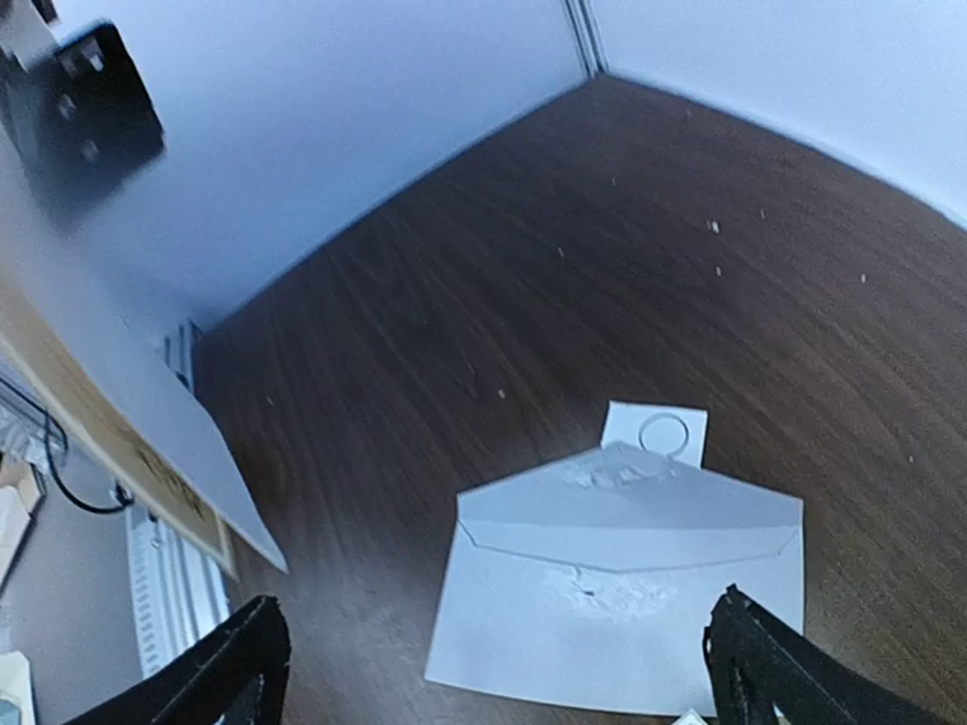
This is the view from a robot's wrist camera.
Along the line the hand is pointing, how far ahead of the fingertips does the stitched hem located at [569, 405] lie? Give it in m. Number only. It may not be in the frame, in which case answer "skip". skip
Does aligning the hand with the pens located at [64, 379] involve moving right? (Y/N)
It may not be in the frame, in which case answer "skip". skip
Point to the envelope, then give the depth in m. It may not be in the frame, in which case answer "skip". [620, 606], 0.267 m
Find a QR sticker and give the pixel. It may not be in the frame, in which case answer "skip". skip
